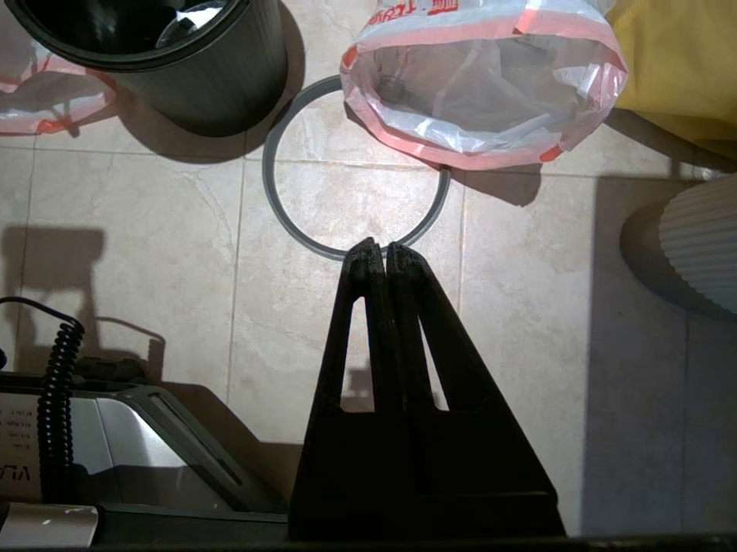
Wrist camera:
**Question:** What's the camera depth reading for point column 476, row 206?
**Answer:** ~0.675 m

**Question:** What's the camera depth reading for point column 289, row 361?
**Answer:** ~0.666 m

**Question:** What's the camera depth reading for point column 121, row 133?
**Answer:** ~0.684 m

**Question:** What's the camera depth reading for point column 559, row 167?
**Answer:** ~0.677 m

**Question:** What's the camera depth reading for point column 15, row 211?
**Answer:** ~0.682 m

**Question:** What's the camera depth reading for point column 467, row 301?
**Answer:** ~0.669 m

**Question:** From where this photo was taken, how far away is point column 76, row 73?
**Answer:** ~0.690 m

